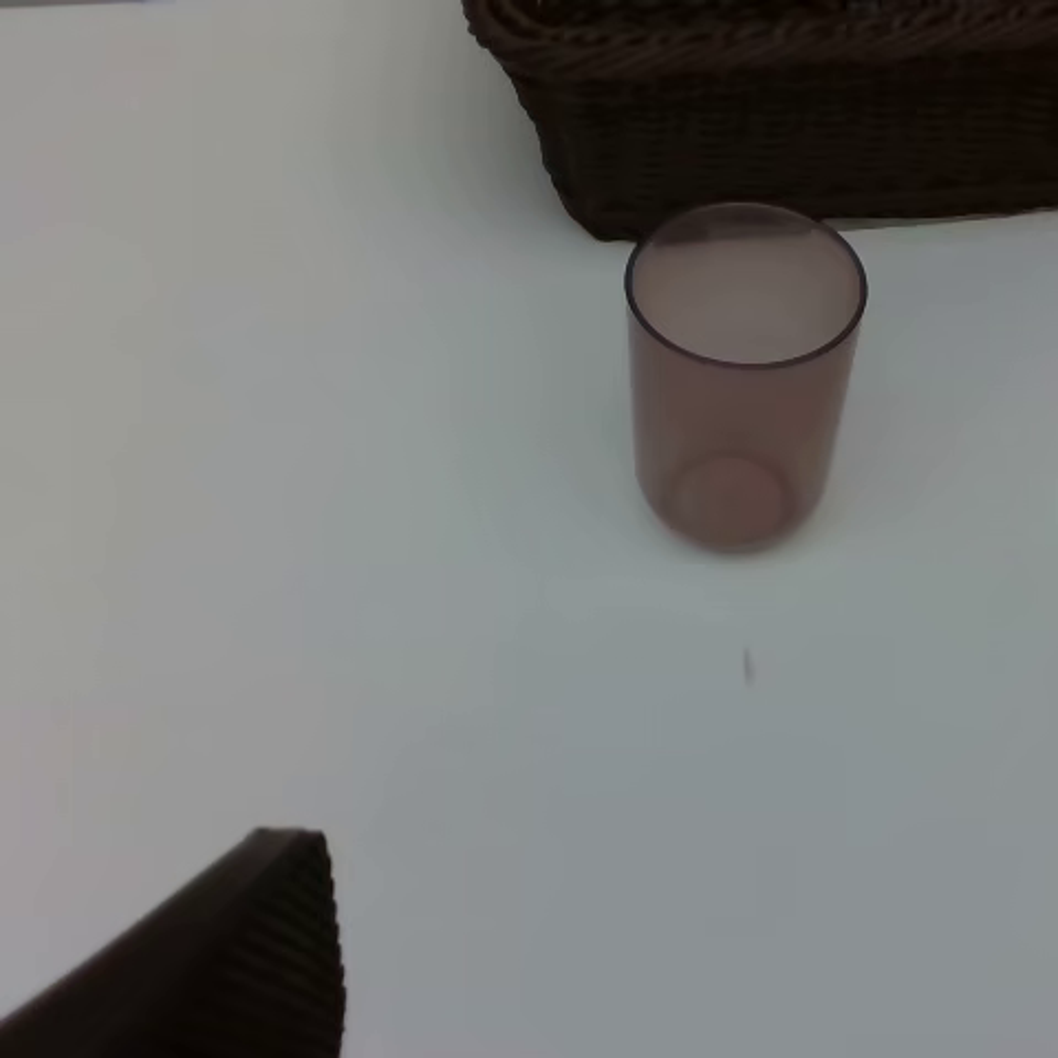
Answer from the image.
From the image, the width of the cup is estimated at 61 mm.
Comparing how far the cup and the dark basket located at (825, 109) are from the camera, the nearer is the cup.
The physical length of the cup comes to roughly 106 mm.
